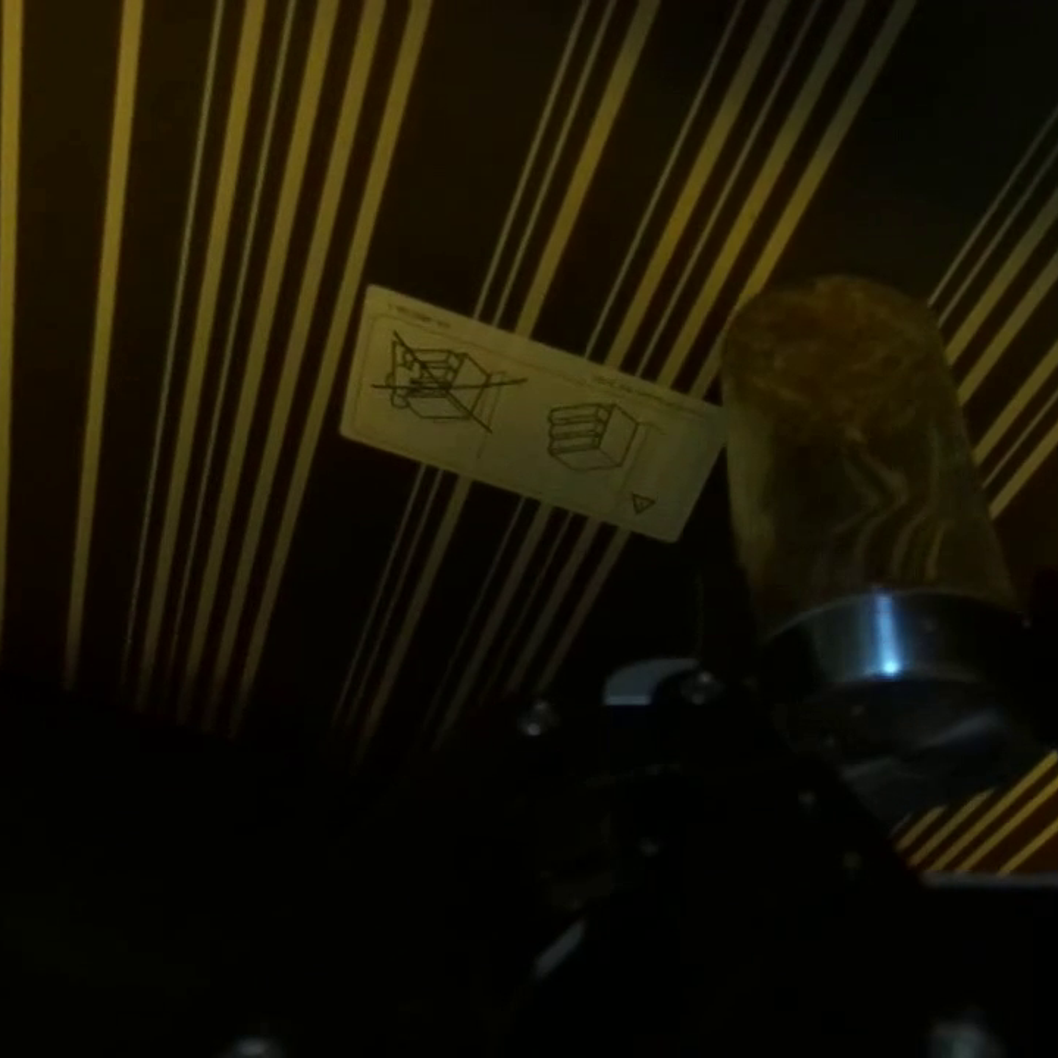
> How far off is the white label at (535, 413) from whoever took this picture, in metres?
roughly 0.292 m
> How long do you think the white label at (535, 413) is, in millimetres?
roughly 100 mm
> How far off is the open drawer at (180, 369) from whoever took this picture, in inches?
roughly 11.4 in
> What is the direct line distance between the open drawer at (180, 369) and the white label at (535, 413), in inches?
roughly 3.8 in
